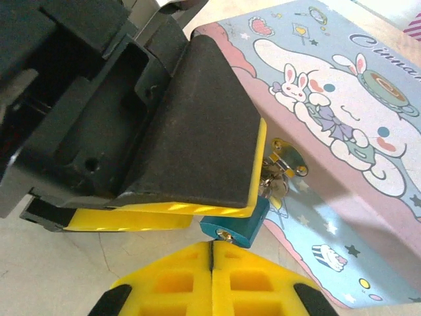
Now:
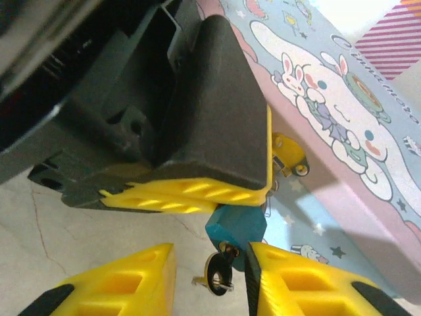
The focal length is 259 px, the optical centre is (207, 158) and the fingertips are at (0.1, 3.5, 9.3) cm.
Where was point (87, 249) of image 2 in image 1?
[139, 263]
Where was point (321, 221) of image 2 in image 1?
[332, 220]
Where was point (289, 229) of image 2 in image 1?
[305, 229]
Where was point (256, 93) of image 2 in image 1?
[245, 108]
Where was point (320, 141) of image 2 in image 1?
[317, 142]
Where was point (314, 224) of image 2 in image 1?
[326, 222]
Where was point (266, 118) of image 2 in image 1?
[256, 132]
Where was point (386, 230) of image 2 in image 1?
[389, 226]
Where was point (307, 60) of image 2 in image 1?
[314, 66]
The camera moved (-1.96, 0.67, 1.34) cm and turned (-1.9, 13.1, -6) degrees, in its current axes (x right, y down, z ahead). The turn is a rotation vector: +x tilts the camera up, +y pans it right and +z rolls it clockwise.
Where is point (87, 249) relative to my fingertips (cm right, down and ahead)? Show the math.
Same point in image 1: (139, 263)
Lens distortion: small
Corrected for the turn = (139, 263) rotated by (1.9, -13.1, 6) degrees = (60, 251)
Disparity in x = 60 - 87 = -27 px
Pixels from centre = 60 - 207 = -147 px
Depth = (focal length × move right - pixels from centre × move ahead) / disparity = (259 × (-1.96) - (-147) × 1.34) / (-27) = (-507.64 - (-196.98)) / (-27) = -310.66 / (-27) = 11.5 cm
Right of the camera = (x - centre x) × depth / focal length = (87 - 207) × 11.5 / 259 = -5.3 cm
Down from the camera = (y - centre y) × depth / focal length = (249 - 158) × 11.5 / 259 = 4.0 cm
From the fingertips = (right, down, depth) - fingertips = (-5.3, 4.0, 11.5) - (0.1, 3.5, 9.3) = (-5.4, 0.5, 2.2) cm
Between the fingers? no
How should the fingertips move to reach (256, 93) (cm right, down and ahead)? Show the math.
Same point in image 1: (245, 108)
Lens distortion: small
Corrected for the turn = (245, 108) rotated by (1.9, -13.1, 6) degrees = (191, 101)
Disparity in x = 191 - 256 = -65 px
Pixels from centre = 191 - 207 = -16 px
Depth = (focal length × move right - pixels from centre × move ahead) / disparity = (259 × (-1.96) - (-16) × 1.34) / (-65) = (-507.64 - (-21.44)) / (-65) = -486.2 / (-65) = 7.5 cm
Right of the camera = (x - centre x) × depth / focal length = (256 - 207) × 7.5 / 259 = 1.4 cm
Down from the camera = (y - centre y) × depth / focal length = (93 - 158) × 7.5 / 259 = -1.9 cm
From the fingertips = (right, down, depth) - fingertips = (1.4, -1.9, 7.5) - (0.1, 3.5, 9.3) = (1.3, -5.4, -1.8) cm
Between the fingers? no
